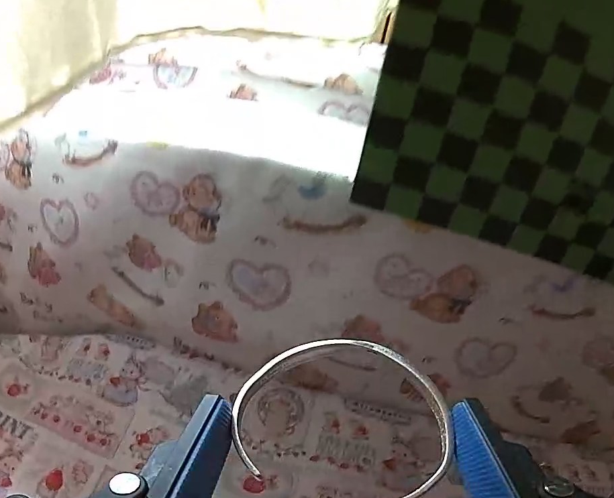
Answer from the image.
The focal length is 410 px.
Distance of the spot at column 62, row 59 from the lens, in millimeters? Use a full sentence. The camera is separated from the spot at column 62, row 59 by 109 millimeters.
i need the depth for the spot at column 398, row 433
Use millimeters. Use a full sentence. The z-distance from the camera to the spot at column 398, row 433 is 228 millimeters.
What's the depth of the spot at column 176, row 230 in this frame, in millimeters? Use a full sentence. Seen from the camera, the spot at column 176, row 230 lies at a depth of 213 millimeters.
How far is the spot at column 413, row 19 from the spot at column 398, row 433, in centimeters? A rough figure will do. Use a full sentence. Measured in 3D, the distance from the spot at column 413, row 19 to the spot at column 398, row 433 is 22 centimeters.
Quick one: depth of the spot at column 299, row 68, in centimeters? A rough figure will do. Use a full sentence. In this image, the depth of the spot at column 299, row 68 is roughly 26 centimeters.
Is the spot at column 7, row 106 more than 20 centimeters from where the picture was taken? No
